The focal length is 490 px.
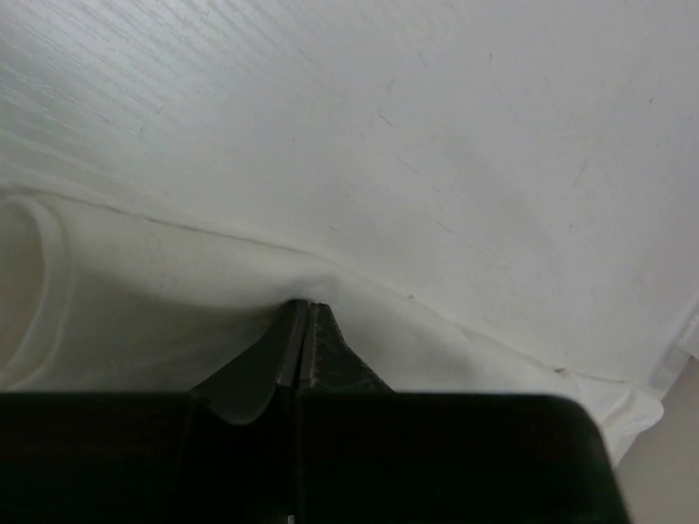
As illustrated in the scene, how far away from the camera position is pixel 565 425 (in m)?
0.034

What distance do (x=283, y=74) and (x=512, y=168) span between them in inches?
4.51

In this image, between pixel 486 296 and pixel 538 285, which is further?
pixel 538 285

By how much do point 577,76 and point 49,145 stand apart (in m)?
0.188

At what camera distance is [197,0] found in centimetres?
9.3

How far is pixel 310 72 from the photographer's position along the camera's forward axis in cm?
11.7

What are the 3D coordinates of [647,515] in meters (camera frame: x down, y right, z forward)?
(0.390, 0.456, 0.768)

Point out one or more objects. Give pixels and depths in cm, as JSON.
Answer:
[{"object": "white t-shirt", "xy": [123, 304], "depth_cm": 11.2}]

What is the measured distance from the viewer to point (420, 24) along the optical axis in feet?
0.434

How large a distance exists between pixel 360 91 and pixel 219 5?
45 millimetres

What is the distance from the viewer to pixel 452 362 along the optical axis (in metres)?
0.227

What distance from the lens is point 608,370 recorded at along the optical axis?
452 millimetres

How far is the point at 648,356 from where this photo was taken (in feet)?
1.782

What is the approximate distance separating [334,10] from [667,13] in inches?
7.20

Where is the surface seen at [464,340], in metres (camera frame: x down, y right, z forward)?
(0.036, 0.053, 0.229)

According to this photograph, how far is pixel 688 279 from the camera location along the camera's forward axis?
1.605ft

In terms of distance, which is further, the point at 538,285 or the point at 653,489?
the point at 653,489

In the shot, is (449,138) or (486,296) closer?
(449,138)
